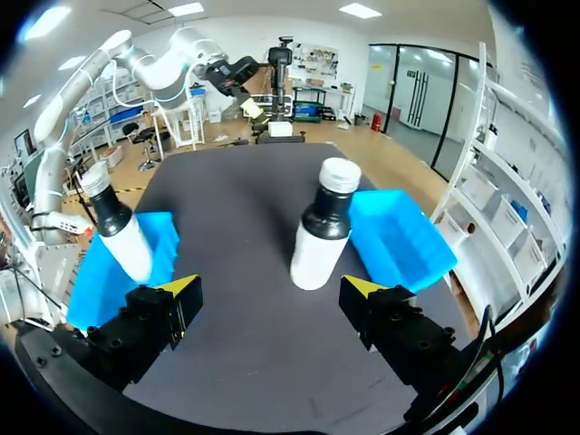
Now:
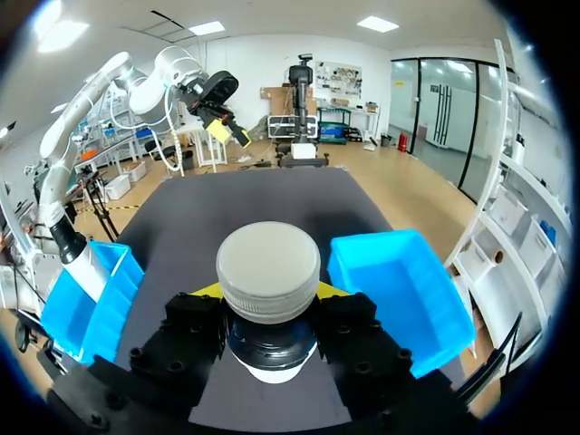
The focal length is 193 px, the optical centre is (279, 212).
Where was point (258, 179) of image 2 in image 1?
[260, 153]
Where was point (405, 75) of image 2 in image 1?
[382, 59]
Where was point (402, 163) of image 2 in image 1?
[376, 142]
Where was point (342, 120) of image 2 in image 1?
[316, 100]
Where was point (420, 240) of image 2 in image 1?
[404, 198]
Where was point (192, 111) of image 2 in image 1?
[225, 89]
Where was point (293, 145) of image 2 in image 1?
[270, 123]
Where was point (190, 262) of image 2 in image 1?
[222, 223]
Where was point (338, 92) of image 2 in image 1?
[313, 73]
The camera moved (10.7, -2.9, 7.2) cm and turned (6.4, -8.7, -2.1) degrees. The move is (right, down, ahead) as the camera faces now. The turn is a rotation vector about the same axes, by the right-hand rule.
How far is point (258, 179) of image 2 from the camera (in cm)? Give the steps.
Match in image 1: (260, 153)
Lens distortion: small
With the camera's turn undone = (260, 153) rotated by (-6.4, 8.7, 2.1) degrees = (291, 176)
Shift in x = 291 - 258 = 33 px
Pixels from centre = 291 - 279 = 12 px
Depth = (focal length × move right - pixels from centre × move ahead) / shift = (193 × 10.7 - 12 × 7.2) / 33 = (2065.1 - 86.4) / 33 = 1978.7 / 33 = 60.0 cm
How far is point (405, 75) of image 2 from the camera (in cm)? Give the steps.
Match in image 1: (382, 59)
Lens distortion: too large to triangulate
Depth by eye ≈ 286.0 cm
